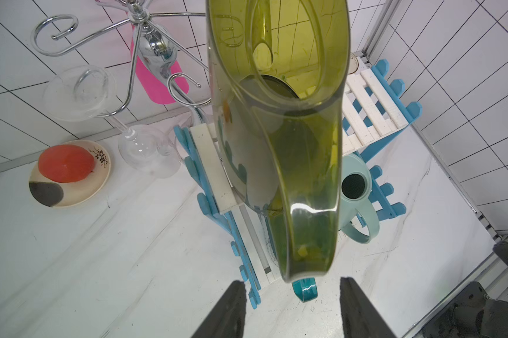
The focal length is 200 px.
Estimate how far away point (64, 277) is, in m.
0.389
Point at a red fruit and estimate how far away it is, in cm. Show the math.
Pixel: (67, 162)
Endpoints: (66, 144), (66, 182)
Apparent size = 182 - 144 = 38 px
Actual size ~ 7.5 cm
Depth = focal length * actual size / apparent size = 200 * 7.5 / 38 = 39.5 cm
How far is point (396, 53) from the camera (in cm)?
61.3
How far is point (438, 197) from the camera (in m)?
0.568
